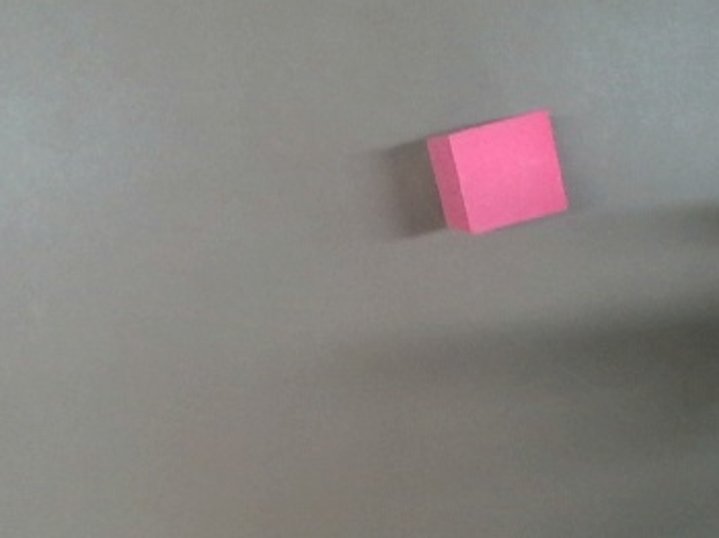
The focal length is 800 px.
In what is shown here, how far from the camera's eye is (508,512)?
22.12 inches

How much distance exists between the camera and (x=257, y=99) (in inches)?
19.83

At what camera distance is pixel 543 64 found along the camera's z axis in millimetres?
525

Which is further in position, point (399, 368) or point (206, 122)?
point (399, 368)

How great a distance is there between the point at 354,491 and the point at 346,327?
116mm

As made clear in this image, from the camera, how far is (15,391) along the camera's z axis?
1.657 ft

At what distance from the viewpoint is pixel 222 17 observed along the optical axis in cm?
49.5

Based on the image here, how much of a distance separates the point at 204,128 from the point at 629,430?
13.96 inches

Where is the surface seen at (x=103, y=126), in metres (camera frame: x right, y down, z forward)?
(-0.161, -0.090, 0.493)

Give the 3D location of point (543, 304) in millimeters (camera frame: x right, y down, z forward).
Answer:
(122, 25, 546)

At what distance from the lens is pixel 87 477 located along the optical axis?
519 millimetres

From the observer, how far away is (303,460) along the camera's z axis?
1.763ft

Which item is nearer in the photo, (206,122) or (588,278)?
(206,122)

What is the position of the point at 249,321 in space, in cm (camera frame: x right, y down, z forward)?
(-7.3, 3.5, 52.0)

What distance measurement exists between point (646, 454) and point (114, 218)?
1.307 feet

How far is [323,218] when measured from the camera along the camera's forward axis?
519 mm

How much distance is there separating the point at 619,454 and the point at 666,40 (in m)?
0.278

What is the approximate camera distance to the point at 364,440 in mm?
541

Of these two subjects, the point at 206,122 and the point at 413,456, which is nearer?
the point at 206,122

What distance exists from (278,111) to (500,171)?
143 mm

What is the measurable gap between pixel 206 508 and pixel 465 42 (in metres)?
0.351
